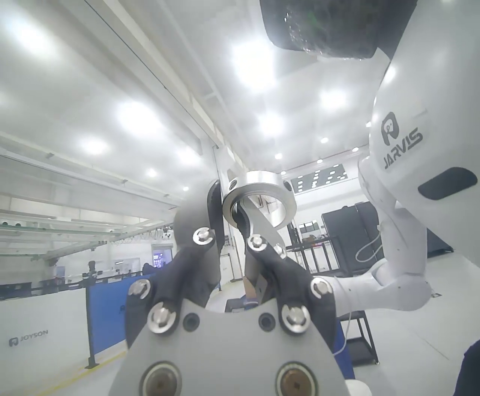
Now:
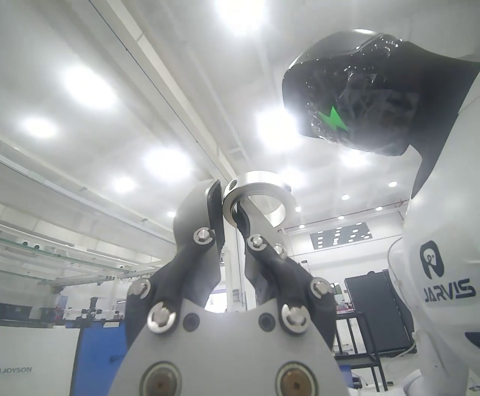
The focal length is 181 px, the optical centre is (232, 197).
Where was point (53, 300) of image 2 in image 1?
[51, 272]
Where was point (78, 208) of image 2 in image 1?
[50, 178]
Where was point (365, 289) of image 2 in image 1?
[339, 221]
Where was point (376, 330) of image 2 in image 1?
[348, 255]
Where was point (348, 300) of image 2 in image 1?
[324, 233]
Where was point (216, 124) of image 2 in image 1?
[185, 65]
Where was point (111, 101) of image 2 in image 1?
[59, 48]
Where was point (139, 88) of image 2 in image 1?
[89, 27]
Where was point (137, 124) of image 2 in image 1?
[93, 72]
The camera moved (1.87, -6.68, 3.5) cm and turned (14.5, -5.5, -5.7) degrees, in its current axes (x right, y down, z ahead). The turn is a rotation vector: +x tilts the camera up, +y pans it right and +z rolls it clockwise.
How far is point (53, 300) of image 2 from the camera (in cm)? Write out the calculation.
Match in image 1: (51, 272)
Lens distortion: too large to triangulate
Estimated depth ≈ 406.4 cm
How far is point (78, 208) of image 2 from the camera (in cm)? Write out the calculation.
Match in image 1: (50, 178)
Lens distortion: too large to triangulate
Estimated depth ≈ 403.2 cm
